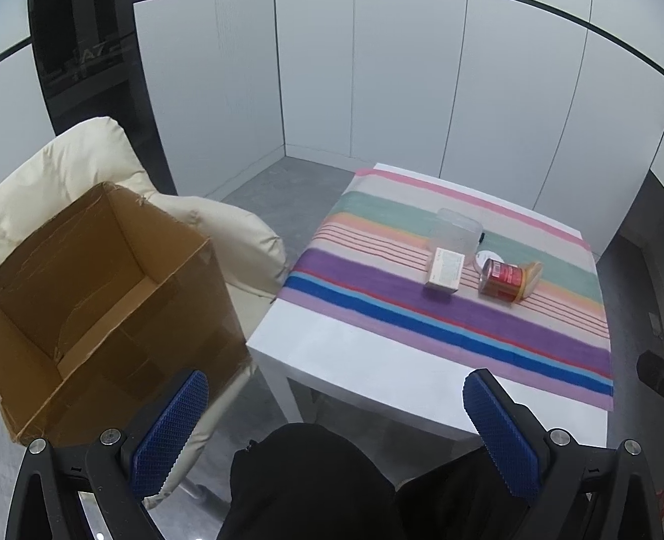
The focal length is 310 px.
Q1. Given the spot at (483,311) and the spot at (370,117), return the one closer to the camera.
A1. the spot at (483,311)

Q2. What depth would a depth sensor at the camera report for the spot at (399,451)?
A2. 68.7 cm

Q3. Which one is closer to the lens, the spot at (490,179) or the spot at (371,279), in this image?
A3. the spot at (371,279)

Q4. Between the spot at (87,318) and the spot at (194,394), which is further from where the shot was taken?
A4. the spot at (87,318)

Q5. Could you tell me how far apart the spot at (371,279) and the spot at (483,311) really are?
A5. 18.0 cm

